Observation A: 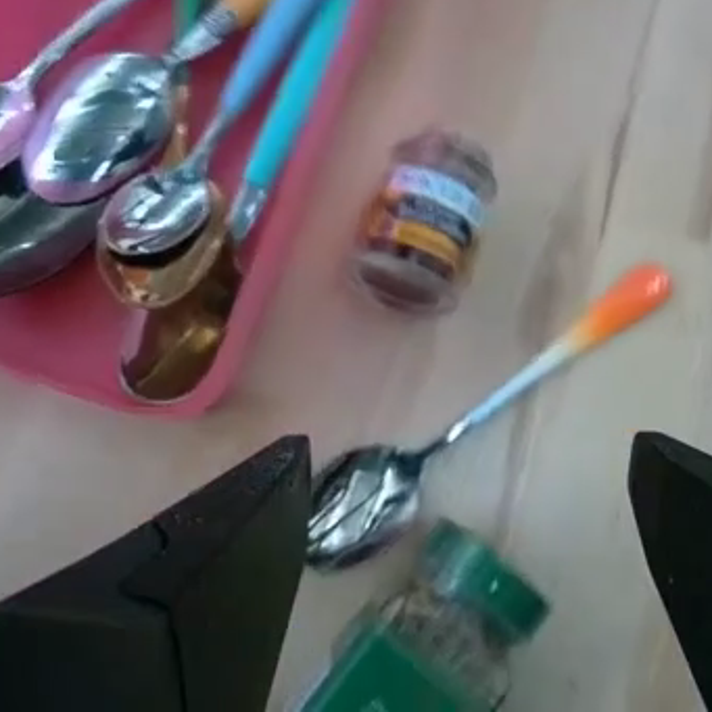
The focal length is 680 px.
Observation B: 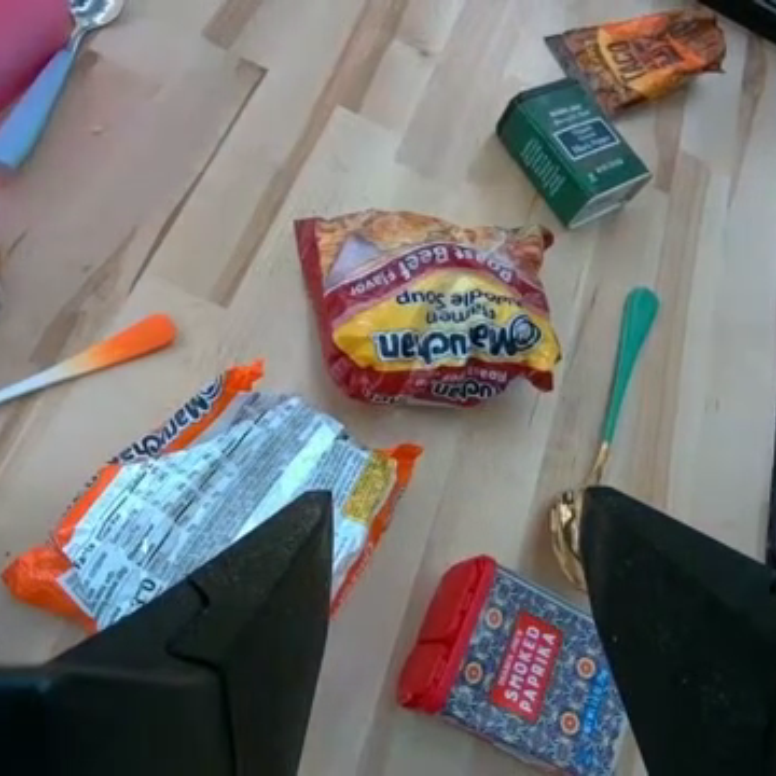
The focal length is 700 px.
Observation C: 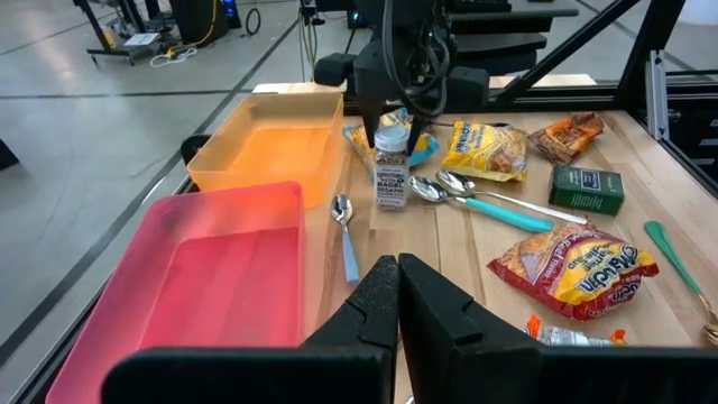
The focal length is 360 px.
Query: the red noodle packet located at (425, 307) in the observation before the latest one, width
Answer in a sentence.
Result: A grasp on the red noodle packet located at (425, 307) in the observation before the latest one requires a jaw opening of about 0.116 meters.
